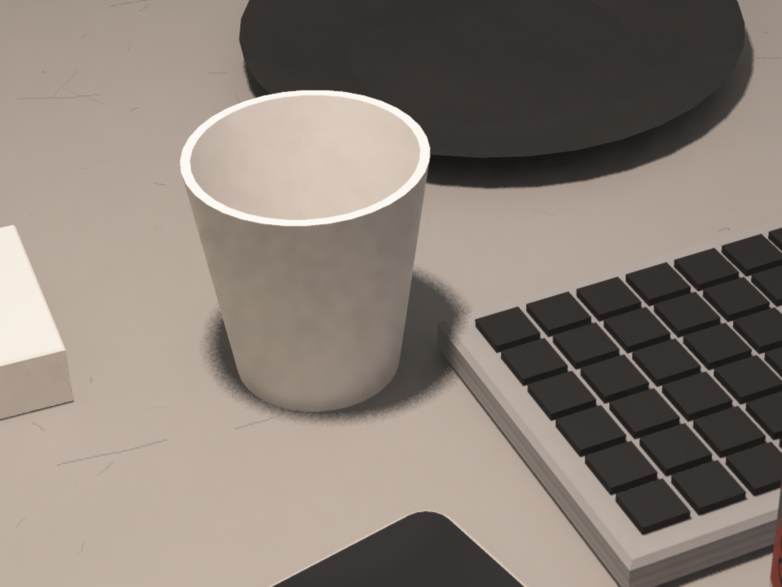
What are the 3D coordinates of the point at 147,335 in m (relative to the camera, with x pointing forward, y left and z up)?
(0.689, 0.084, -0.014)

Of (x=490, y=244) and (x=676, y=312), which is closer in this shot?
(x=676, y=312)

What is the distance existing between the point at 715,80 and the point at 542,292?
0.152 m

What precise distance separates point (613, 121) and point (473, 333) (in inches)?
5.65

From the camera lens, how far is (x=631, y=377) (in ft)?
2.087

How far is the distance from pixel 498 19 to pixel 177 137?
6.05 inches

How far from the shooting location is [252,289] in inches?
24.42

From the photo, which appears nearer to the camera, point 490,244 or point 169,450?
point 169,450

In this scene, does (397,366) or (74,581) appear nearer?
(74,581)

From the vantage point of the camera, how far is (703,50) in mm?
807

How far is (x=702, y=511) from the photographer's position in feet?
1.930

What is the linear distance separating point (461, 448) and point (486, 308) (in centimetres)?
5.8

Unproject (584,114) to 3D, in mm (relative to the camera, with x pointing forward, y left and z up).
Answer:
(782, -76, 70)

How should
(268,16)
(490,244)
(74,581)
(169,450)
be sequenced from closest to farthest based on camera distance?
1. (74,581)
2. (169,450)
3. (490,244)
4. (268,16)

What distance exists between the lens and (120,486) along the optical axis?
627 millimetres

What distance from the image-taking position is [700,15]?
83.1 centimetres

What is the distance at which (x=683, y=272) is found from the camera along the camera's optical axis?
683 mm

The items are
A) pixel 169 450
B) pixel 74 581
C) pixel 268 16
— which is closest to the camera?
pixel 74 581

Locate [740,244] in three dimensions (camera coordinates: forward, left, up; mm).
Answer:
(693, -121, 17)

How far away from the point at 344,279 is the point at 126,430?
9.3 centimetres

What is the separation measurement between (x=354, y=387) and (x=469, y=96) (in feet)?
0.631

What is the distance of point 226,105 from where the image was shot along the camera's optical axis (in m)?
0.810

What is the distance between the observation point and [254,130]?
0.656m
